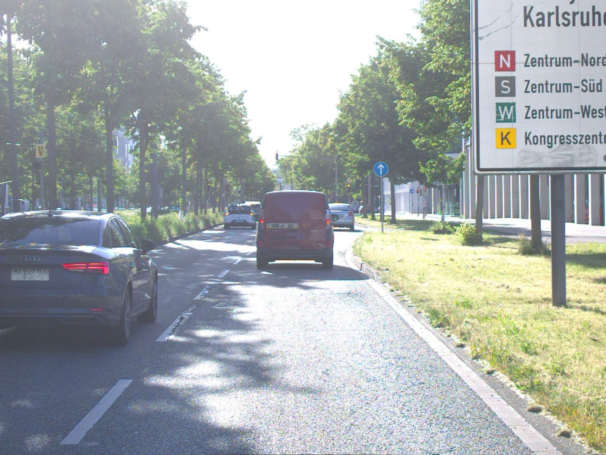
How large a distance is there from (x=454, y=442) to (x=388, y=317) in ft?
30.0

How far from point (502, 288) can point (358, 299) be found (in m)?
2.40

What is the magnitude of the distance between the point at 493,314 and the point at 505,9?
4.09m

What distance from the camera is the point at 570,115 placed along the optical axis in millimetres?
17613

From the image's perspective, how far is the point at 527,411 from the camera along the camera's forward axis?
967cm

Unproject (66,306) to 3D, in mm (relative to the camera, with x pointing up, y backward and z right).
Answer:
(-731, -12024, -2195)

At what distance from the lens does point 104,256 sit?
1271 cm

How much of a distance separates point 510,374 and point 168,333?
212 inches

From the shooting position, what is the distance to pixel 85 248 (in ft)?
41.4

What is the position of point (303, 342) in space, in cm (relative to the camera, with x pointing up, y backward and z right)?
(-128, -1452, 0)

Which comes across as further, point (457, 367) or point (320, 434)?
point (457, 367)

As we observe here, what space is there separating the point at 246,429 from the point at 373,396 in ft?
6.18

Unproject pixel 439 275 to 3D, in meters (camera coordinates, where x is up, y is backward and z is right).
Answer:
(-0.89, -24.12, 2.53)

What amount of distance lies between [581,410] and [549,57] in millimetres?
9172

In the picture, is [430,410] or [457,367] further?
[457,367]

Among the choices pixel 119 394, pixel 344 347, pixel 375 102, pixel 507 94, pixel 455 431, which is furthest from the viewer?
pixel 375 102

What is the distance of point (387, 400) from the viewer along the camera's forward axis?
34.1 ft

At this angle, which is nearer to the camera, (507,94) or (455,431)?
(455,431)

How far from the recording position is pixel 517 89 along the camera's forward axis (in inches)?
692

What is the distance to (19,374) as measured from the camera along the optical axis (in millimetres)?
11766

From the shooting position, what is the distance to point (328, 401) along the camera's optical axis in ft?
33.8

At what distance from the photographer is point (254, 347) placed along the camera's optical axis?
46.2 ft

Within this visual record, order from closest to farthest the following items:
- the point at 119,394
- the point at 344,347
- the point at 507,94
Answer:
the point at 119,394 → the point at 344,347 → the point at 507,94
